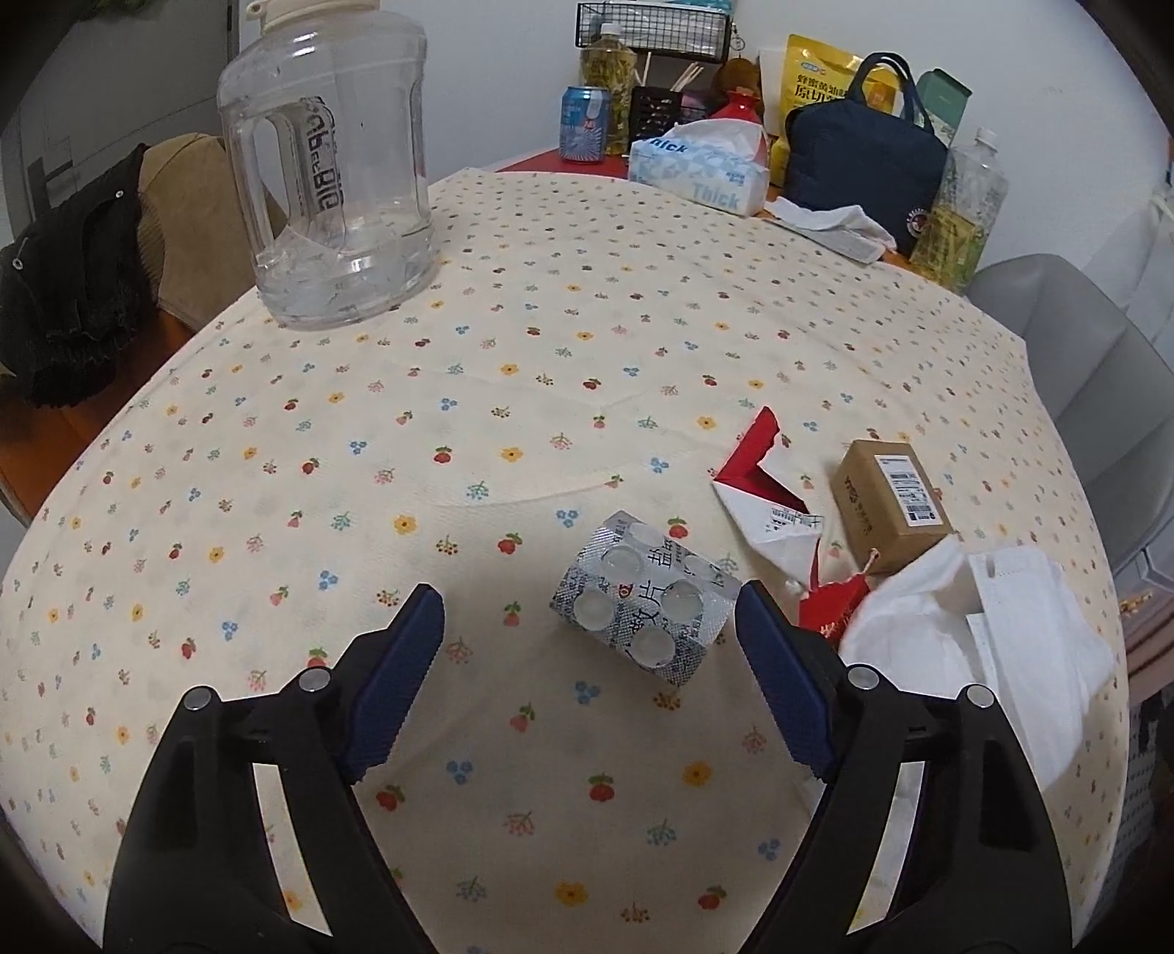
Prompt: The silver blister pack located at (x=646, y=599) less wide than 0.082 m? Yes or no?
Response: Yes.

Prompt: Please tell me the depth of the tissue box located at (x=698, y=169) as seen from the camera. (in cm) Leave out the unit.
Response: 37.0

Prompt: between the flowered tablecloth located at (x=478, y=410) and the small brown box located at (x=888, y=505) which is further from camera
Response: flowered tablecloth

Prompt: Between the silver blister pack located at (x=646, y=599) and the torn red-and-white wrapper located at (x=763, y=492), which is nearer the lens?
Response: silver blister pack

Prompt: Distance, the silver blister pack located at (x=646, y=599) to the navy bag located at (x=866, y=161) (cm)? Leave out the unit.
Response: 60.4

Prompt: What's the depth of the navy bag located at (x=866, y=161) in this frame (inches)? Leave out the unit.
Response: 15.1

